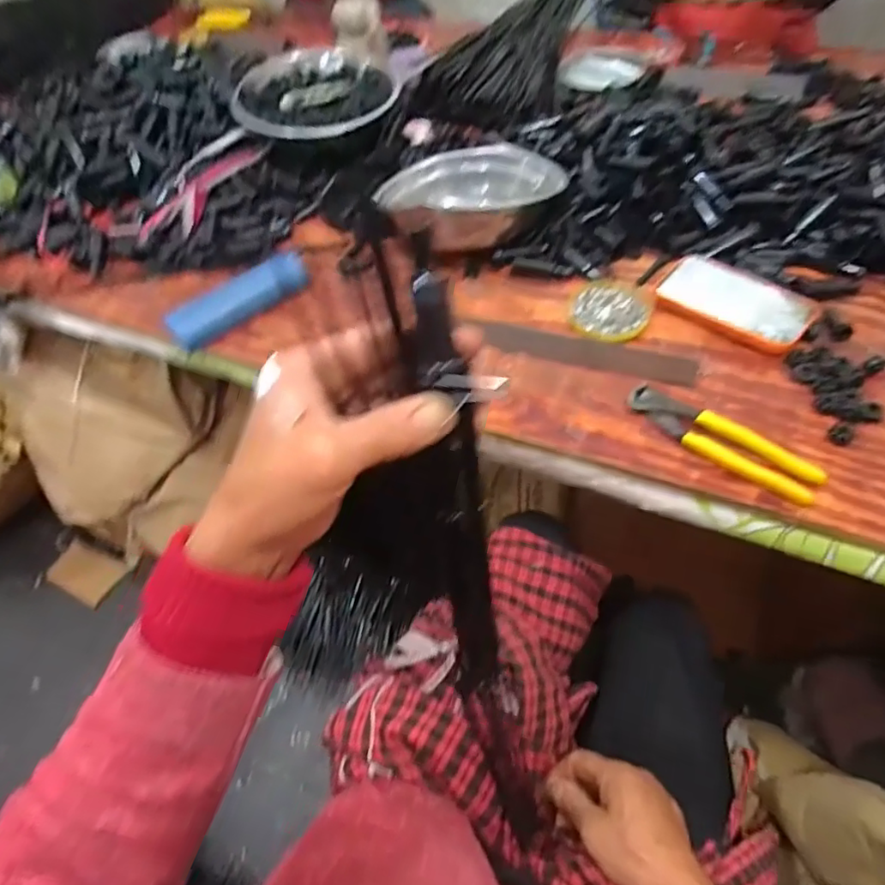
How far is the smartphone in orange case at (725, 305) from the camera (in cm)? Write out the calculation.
Opposite edges: (667, 271), (804, 334)
True span parallel to the image plane ~ 15.4 cm
Apparent span = sqrt((804 - 667)**2 + (334 - 271)**2) = 151 px
Focal length ~ 580 px
Depth = focal length * true span / apparent span = 580 * 15.4 / 151 = 59.2 cm
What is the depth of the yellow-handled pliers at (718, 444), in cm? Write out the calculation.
Opposite edges: (629, 394), (814, 493)
True span parallel to the image plane ~ 18.4 cm
Apparent span = sqrt((814 - 629)**2 + (493 - 394)**2) = 210 px
Depth = focal length * true span / apparent span = 580 * 18.4 / 210 = 50.8 cm
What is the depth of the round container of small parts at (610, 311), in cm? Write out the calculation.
Opposite edges: (568, 311), (652, 311)
True span parallel to the image plane ~ 8.8 cm
Apparent span = 652 - 568 = 84 px
Depth = focal length * true span / apparent span = 580 * 8.8 / 84 = 60.8 cm
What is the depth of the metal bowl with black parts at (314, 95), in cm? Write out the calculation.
Opposite edges: (229, 103), (396, 102)
True span parallel to the image plane ~ 23.6 cm
Apparent span = sqrt((396 - 229)**2 + (103 - 102)**2) = 167 px
Depth = focal length * true span / apparent span = 580 * 23.6 / 167 = 82.0 cm
